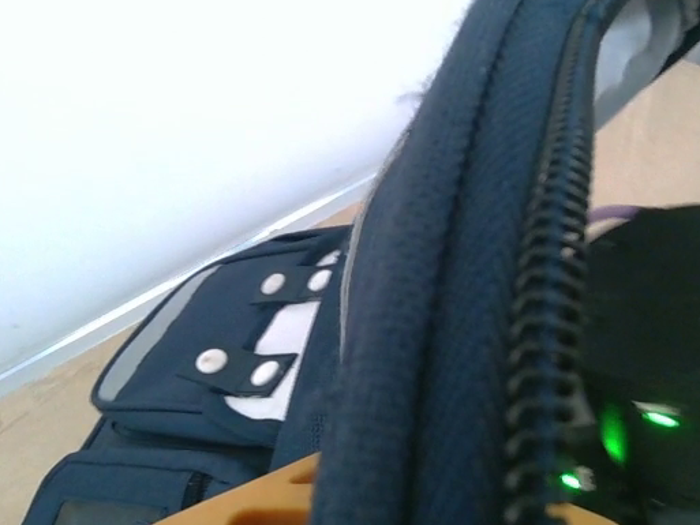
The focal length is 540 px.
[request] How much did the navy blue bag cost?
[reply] I can't tell from the photo what the bag cost.
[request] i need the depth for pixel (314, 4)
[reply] 18.5 inches, roughly.
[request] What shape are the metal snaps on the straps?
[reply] Round, like small discs.
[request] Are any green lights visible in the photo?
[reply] Yes, there are glowing green lights at the lower right.
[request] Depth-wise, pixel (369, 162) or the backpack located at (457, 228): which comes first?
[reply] Looks like the backpack located at (457, 228).
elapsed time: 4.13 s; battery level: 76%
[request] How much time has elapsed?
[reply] 4.13 s
